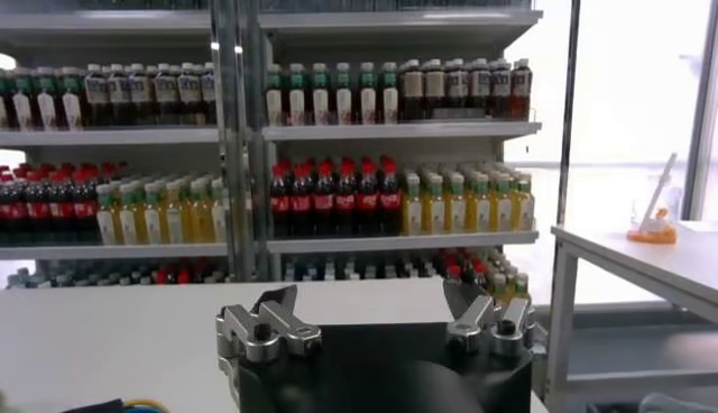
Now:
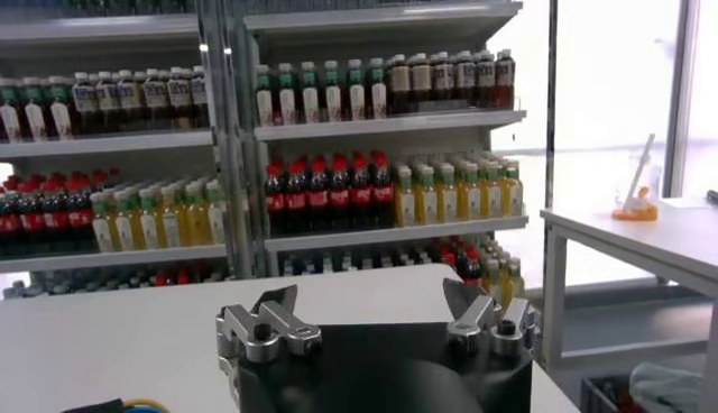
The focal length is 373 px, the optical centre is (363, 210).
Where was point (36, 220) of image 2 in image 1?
[42, 209]
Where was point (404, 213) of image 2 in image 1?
[410, 222]
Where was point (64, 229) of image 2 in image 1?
[69, 219]
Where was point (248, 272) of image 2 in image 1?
[249, 272]
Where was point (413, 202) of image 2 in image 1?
[420, 211]
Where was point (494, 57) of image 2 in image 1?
[510, 66]
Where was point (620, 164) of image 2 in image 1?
[638, 183]
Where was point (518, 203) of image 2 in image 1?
[529, 218]
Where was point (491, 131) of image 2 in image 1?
[505, 142]
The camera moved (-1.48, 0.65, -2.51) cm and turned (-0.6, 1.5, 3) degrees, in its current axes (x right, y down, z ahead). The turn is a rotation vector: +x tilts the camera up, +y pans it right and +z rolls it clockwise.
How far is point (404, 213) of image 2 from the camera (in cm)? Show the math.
Same point in image 1: (410, 222)
Lens distortion: small
Corrected for the turn = (410, 222) rotated by (0.6, -1.5, -3) degrees = (401, 216)
Disparity in x = 401 − 404 = -3 px, too small to triangulate
Depth by eye ≈ 123.0 cm
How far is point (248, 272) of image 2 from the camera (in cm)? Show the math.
Same point in image 1: (249, 272)
Lens distortion: small
Corrected for the turn = (249, 272) rotated by (0.6, -1.5, -3) degrees = (242, 275)
Disparity in x = 242 − 248 = -6 px, too small to triangulate
Depth by eye ≈ 111.6 cm
